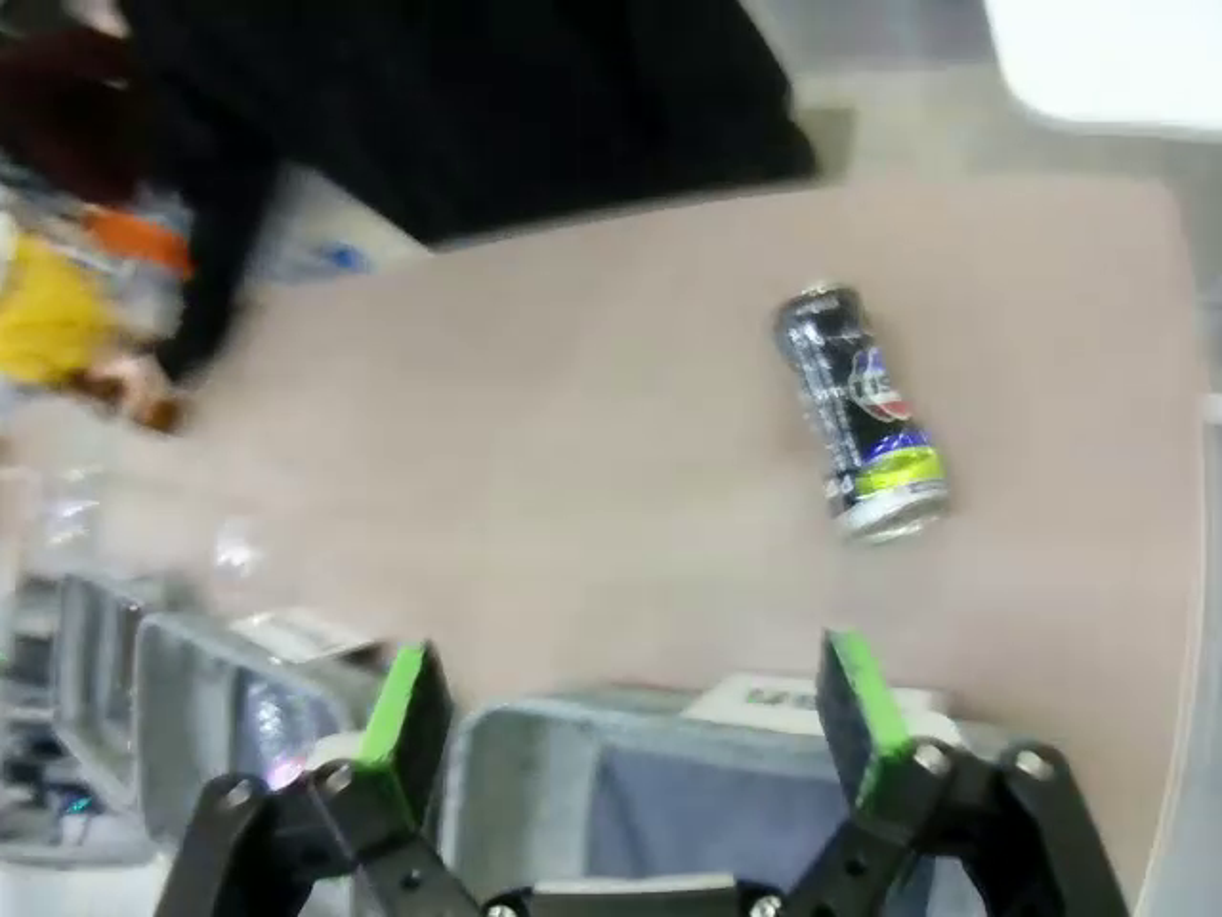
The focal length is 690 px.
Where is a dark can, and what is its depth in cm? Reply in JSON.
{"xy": [858, 413], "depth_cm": 32.6}
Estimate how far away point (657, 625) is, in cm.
40.0
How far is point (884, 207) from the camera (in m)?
0.396
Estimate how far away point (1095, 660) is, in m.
0.277
